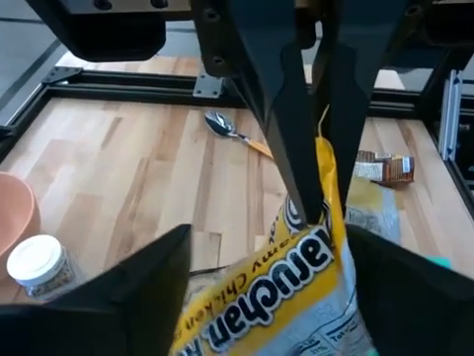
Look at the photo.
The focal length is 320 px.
Prompt: Which way is the small jar from the gripper, left or right?
Response: left

Prompt: Point the gripper at the small jar: going by the camera picture, up or down?
Response: down

Prompt: In the direction the fingers point, how far is the small jar ahead of the jaws (cm)? Number only.
Response: 13.8

